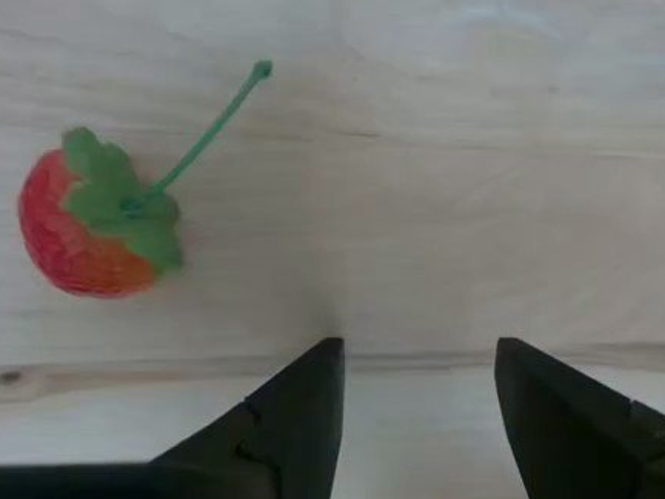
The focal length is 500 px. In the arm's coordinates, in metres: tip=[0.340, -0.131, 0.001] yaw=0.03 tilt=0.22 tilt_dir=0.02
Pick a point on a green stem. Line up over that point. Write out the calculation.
Green stem: at (260, 73)
Where the gripper would land: (413, 342)
Offset right in the image: about -0.030 m
Offset up in the image: about 0.060 m
Image right, in the arm's axes = (cos(yaw), sin(yaw)) = (cos(0.03), sin(0.03)) = (1.000, 0.030)
Image up, in the arm's axes = (-sin(yaw), cos(yaw)) = (-0.030, 1.000)
Move = offset right * image right + offset up * image up = -0.030 * (1.000, 0.030) + 0.060 * (-0.030, 1.000) = (-0.032, 0.059) m
New position = tip + move = (0.340, -0.131) + (-0.032, 0.059) = (0.308, -0.072) m
Length of the move = sqrt((-0.032)^2 + 0.059^2) = 0.067 m
Lined up already (within 0.02 m)? 0.067 >= 0.02, so no
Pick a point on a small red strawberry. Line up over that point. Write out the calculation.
Small red strawberry: at (96, 217)
Where the gripper would land: (413, 342)
Offset right in the image: about -0.062 m
Offset up in the image: about 0.035 m
Image right, in the arm's axes = (cos(yaw), sin(yaw)) = (cos(0.03), sin(0.03)) = (1.000, 0.030)
Image up, in the arm's axes = (-sin(yaw), cos(yaw)) = (-0.030, 1.000)
Move = offset right * image right + offset up * image up = -0.062 * (1.000, 0.030) + 0.035 * (-0.030, 1.000) = (-0.063, 0.033) m
New position = tip + move = (0.340, -0.131) + (-0.063, 0.033) = (0.277, -0.098) m
Length of the move = sqrt((-0.063)^2 + 0.033^2) = 0.071 m
Lined up already (within 0.02 m)? 0.071 >= 0.02, so no
